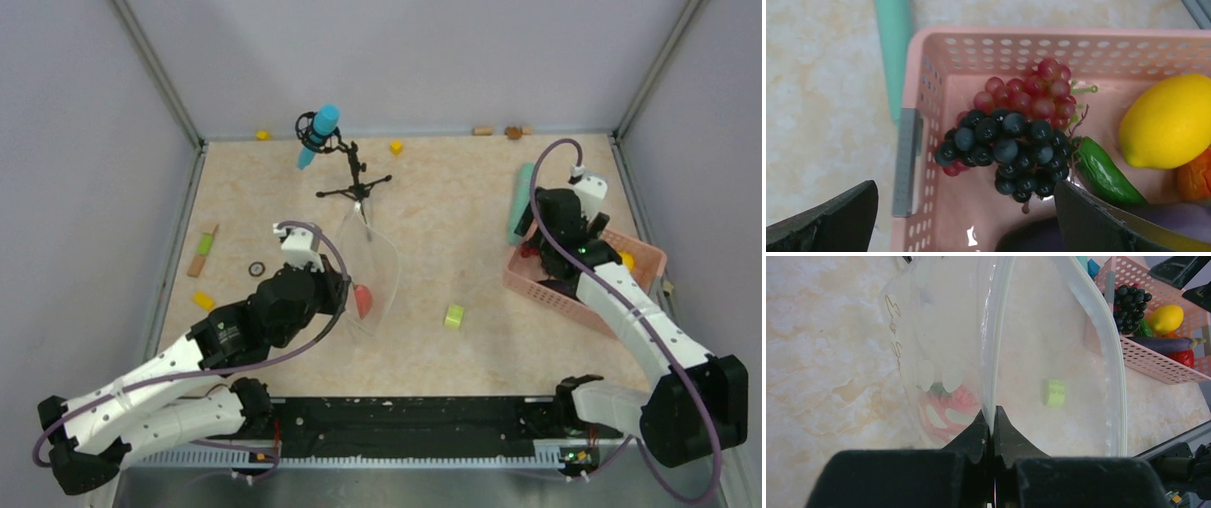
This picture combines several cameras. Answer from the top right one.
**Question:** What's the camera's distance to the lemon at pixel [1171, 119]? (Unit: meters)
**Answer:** 0.235 m

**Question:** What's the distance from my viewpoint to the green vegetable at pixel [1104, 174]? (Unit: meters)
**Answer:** 0.261 m

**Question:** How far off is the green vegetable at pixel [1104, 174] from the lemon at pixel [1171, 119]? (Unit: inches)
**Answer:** 2.6 in

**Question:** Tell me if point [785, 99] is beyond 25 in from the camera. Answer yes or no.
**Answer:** no

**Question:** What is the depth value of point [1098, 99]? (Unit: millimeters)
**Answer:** 304 mm

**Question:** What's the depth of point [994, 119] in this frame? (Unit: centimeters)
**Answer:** 22.8 cm

